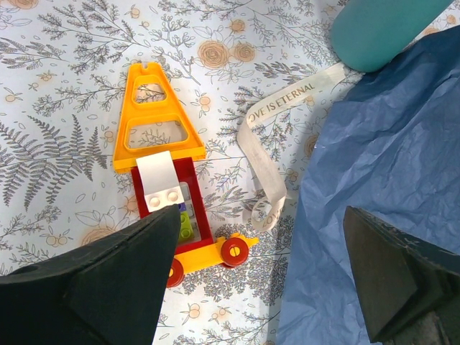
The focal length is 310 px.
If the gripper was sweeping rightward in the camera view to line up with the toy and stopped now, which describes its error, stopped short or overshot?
overshot
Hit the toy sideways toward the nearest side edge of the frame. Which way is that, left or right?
left
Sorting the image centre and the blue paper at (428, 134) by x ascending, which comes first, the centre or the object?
the centre
